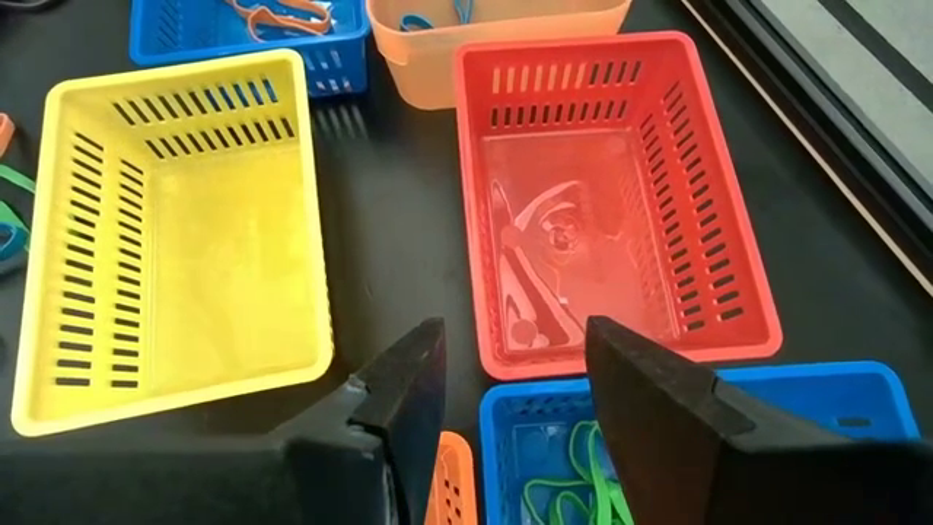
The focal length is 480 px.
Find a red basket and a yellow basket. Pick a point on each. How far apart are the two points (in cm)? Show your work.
Red basket: pixel (605, 190), depth ≈ 25.6 cm
Yellow basket: pixel (177, 250), depth ≈ 24.3 cm
Difference in the image plane ≈ 22.7 cm
Depth difference = 25.6 - 24.3 = 1.3 cm
Total distance = √(difference in the image plane² + depth difference²) = √(22.7² + 1.3²) = 22.7 cm
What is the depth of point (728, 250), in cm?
19.9
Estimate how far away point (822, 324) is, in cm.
23.7
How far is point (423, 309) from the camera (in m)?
0.239
